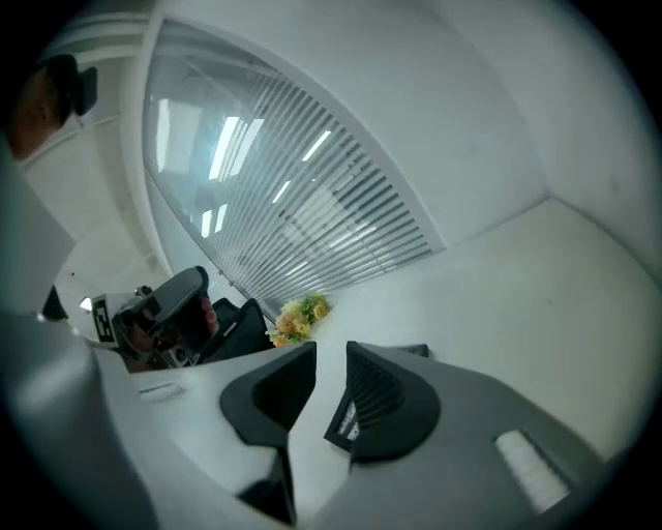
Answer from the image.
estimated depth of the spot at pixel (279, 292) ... 796 millimeters
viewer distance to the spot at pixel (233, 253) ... 773 millimeters
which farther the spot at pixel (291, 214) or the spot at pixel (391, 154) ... the spot at pixel (291, 214)
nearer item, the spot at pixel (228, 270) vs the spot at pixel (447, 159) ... the spot at pixel (447, 159)
